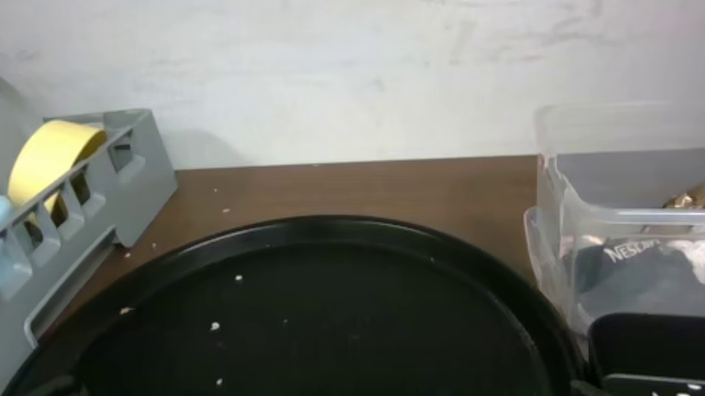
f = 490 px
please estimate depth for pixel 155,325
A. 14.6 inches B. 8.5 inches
A.

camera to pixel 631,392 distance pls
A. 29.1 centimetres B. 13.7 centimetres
A.

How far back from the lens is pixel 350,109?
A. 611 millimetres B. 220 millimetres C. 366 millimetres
A.

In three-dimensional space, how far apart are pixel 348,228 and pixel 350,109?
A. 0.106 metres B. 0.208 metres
B.

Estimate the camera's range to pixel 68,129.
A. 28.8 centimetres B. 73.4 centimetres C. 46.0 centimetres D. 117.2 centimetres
C.

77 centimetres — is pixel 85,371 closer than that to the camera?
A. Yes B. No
A.

